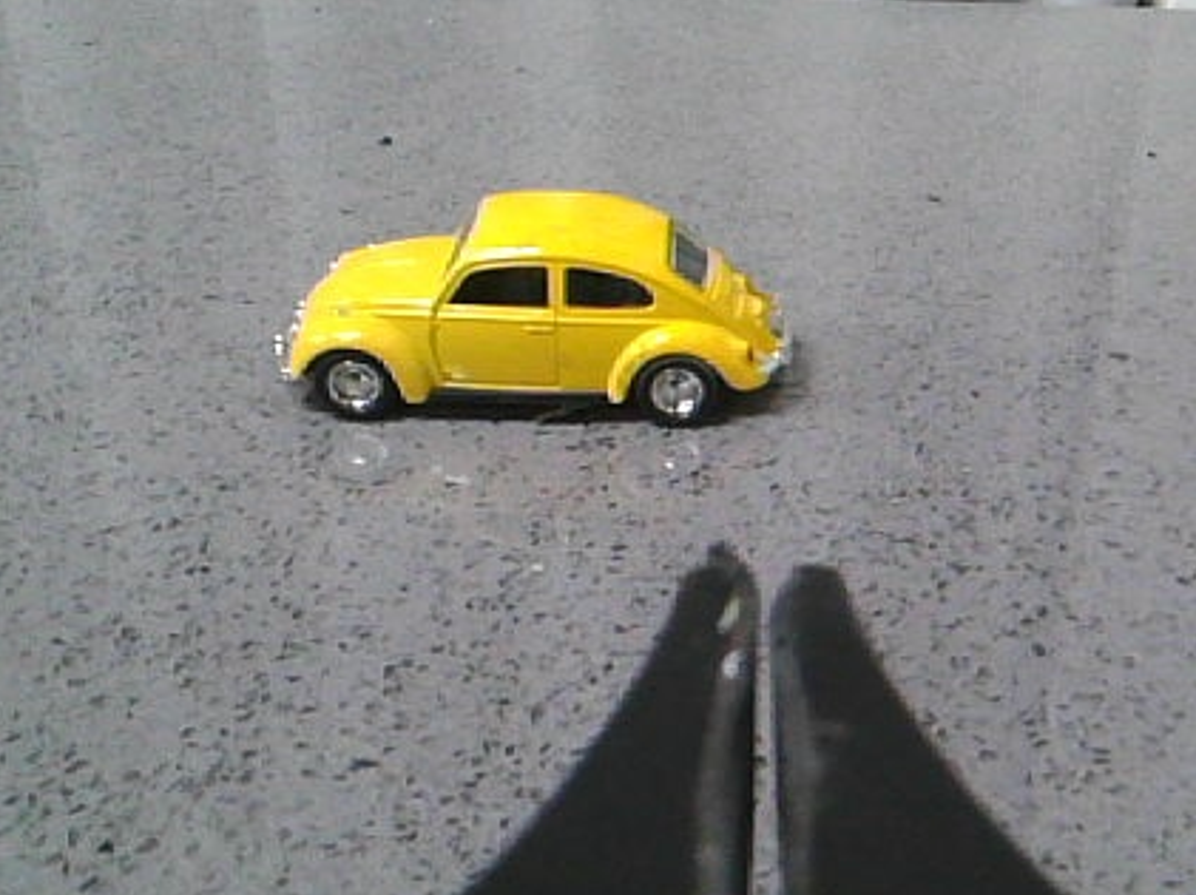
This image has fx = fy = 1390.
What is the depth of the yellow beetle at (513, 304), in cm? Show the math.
True size ≈ 10.4 cm
Edge pixels: (306, 299), (777, 312)
Size in pixels = √((777 - 306)² + (312 - 299)²) = 471 px
Distance = focal length × true size / size in pixels = 1390 × 10.4 / 471 = 30.7 cm
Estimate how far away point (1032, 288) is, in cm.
37.3
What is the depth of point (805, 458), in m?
0.293
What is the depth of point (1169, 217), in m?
0.418
